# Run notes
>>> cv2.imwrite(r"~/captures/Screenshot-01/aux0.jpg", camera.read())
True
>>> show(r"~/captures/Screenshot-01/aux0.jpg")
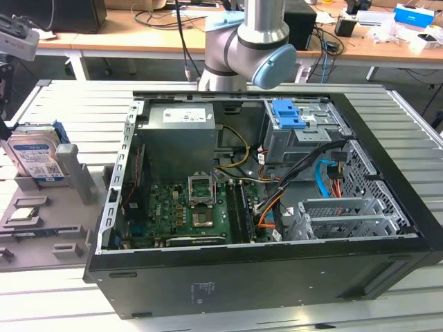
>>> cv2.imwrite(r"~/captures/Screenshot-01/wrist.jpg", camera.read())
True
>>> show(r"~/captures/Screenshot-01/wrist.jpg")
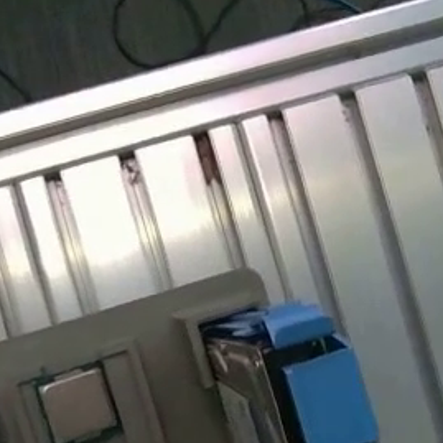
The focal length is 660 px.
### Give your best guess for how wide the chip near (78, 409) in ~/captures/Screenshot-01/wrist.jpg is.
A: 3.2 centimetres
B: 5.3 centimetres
A

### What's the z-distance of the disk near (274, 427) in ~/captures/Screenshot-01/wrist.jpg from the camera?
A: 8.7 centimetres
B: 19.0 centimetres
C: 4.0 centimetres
B

